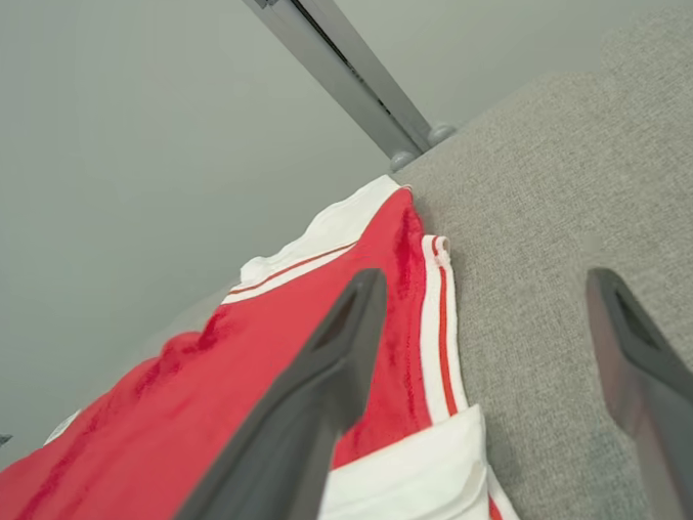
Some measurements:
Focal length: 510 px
- Estimate the distance that separates pixel [422, 73] and pixel [141, 242].
[A] 44 centimetres
[B] 25 centimetres
- [A] 44 centimetres
- Find the depth of pixel [422, 73].
[A] 58 centimetres
[B] 31 centimetres
- [A] 58 centimetres
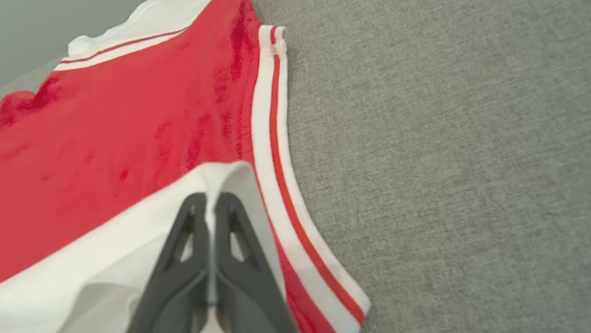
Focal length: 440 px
- Estimate the distance that separates pixel [288, 0] and pixel [277, 36].
[A] 2 centimetres
[B] 3 centimetres
[C] 6 centimetres
- [C] 6 centimetres
- Find the depth of pixel [33, 32].
[A] 43 centimetres
[B] 61 centimetres
- [B] 61 centimetres
